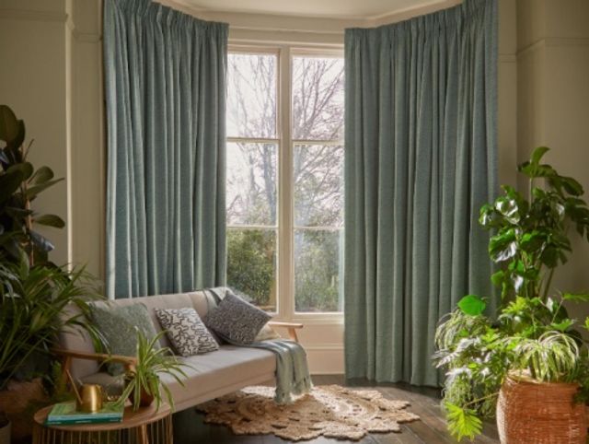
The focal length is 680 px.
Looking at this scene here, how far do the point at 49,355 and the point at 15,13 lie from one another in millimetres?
2093

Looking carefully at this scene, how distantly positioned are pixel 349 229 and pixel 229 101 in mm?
1434

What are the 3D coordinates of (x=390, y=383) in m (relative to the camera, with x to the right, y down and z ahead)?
(0.74, 1.24, 5.21)

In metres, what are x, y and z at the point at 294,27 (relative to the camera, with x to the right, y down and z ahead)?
(0.00, -1.57, 5.47)

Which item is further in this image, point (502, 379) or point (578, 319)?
point (578, 319)

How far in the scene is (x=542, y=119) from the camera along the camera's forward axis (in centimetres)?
452

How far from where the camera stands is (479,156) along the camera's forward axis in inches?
190

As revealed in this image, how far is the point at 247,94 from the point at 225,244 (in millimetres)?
1284

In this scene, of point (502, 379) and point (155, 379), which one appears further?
point (502, 379)

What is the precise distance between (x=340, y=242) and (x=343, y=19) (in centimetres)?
183

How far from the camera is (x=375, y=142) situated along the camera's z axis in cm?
537

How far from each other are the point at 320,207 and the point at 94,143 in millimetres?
1963

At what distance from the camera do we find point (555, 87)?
4.50 meters

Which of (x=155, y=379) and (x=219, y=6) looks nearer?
(x=155, y=379)

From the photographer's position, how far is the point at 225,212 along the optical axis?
5227mm

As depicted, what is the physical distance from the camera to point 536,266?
432cm

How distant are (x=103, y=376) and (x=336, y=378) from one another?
7.46ft

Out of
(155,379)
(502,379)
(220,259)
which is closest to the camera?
(155,379)

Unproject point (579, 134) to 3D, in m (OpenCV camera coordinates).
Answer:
(1.90, -0.58, 4.51)

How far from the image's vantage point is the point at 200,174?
16.8 ft

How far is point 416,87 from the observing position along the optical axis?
5.25m

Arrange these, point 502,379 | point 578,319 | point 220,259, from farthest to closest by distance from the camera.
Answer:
point 220,259 > point 578,319 > point 502,379

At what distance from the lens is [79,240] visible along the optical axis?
4.53 metres
